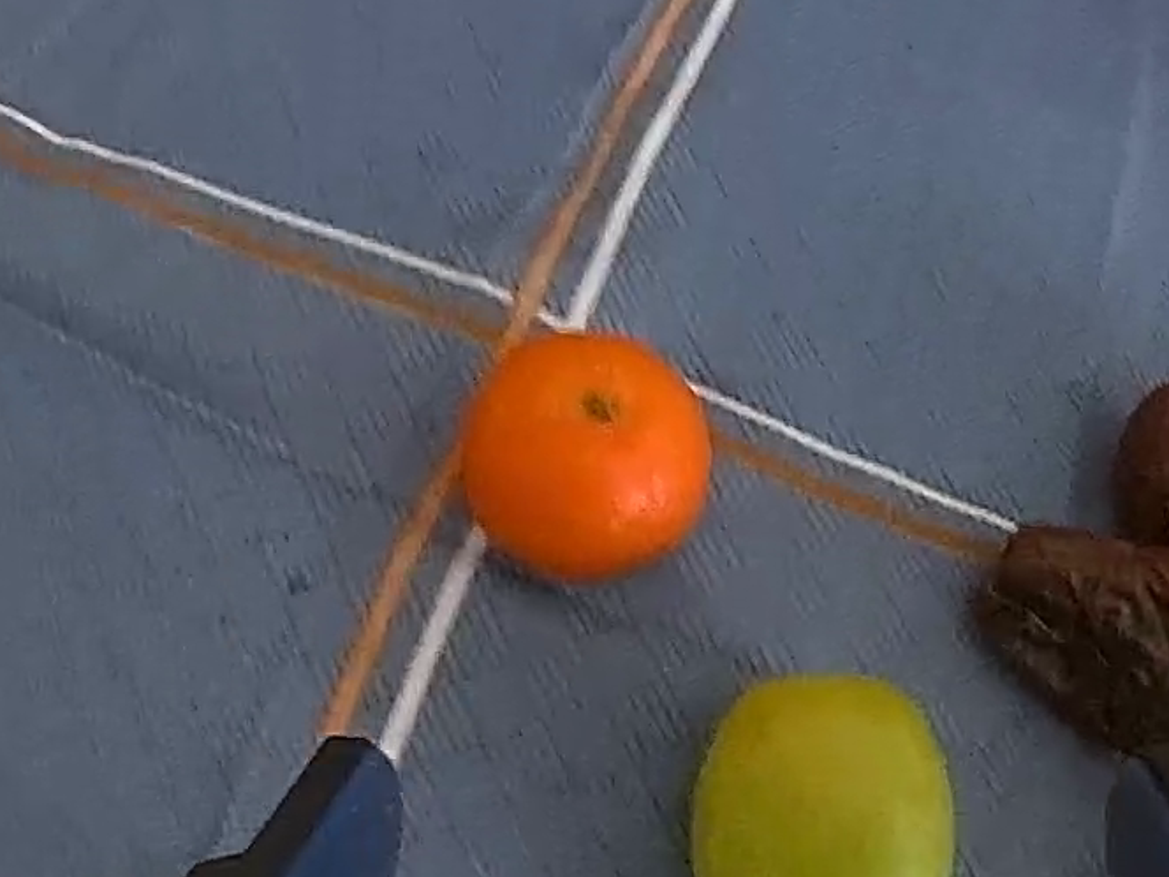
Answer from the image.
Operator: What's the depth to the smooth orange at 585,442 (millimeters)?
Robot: 155
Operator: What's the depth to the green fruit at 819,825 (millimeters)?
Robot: 142
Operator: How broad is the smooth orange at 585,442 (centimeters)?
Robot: 3.8
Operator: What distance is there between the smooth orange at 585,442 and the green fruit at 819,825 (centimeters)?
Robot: 6.3
